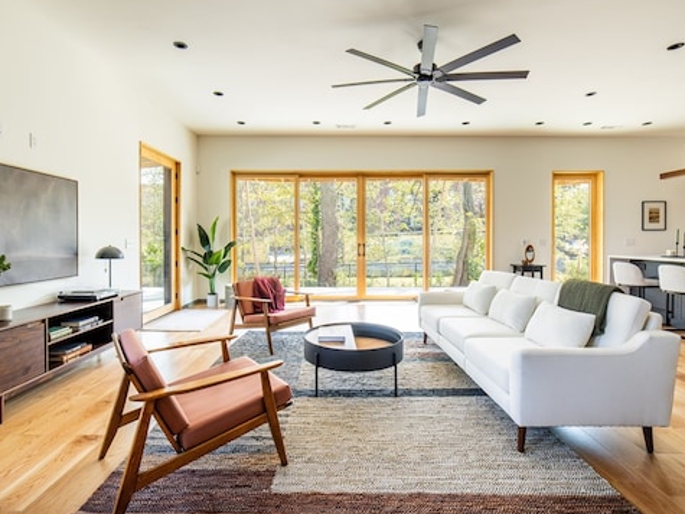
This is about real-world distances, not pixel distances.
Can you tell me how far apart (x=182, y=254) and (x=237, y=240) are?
102cm

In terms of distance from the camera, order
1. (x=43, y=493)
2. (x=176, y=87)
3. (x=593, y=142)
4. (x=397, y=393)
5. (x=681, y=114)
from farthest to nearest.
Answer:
(x=593, y=142) → (x=681, y=114) → (x=176, y=87) → (x=397, y=393) → (x=43, y=493)

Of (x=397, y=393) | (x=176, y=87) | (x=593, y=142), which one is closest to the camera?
(x=397, y=393)

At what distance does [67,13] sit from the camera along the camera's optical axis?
284cm

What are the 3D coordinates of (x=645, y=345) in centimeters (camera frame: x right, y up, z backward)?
(163, -47, -200)

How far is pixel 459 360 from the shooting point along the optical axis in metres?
2.95

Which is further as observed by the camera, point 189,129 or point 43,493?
point 189,129

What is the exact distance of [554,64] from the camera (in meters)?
3.81

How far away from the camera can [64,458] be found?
201 cm

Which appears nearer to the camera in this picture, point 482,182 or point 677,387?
point 677,387

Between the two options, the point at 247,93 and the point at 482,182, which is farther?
the point at 482,182

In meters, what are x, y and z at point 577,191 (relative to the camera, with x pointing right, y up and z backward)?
(4.47, 1.27, -6.93)

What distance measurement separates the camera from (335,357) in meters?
2.54

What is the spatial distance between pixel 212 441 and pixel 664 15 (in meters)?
4.52

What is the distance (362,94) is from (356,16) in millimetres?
1646

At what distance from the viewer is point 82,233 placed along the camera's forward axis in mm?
3556

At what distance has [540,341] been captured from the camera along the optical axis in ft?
8.50

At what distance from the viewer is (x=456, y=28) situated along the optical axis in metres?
3.11

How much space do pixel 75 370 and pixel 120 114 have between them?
112 inches

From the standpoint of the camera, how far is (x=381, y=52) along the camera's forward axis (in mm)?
3523

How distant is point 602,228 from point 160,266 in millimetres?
7741

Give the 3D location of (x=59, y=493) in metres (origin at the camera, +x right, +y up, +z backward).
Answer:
(-1.36, -1.12, -1.74)

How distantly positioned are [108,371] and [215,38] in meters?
3.20
